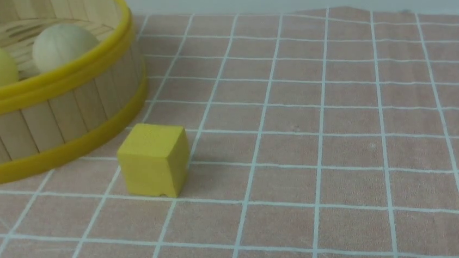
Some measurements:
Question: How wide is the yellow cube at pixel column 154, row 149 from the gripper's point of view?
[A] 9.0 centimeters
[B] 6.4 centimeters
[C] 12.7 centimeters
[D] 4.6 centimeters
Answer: [D] 4.6 centimeters

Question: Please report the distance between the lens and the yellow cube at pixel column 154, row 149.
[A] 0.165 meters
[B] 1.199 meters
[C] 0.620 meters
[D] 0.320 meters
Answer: [D] 0.320 meters

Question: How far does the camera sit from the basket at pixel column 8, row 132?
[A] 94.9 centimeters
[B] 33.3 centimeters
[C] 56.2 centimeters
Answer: [B] 33.3 centimeters

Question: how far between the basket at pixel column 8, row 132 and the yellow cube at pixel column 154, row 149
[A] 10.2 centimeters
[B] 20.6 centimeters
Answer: [A] 10.2 centimeters

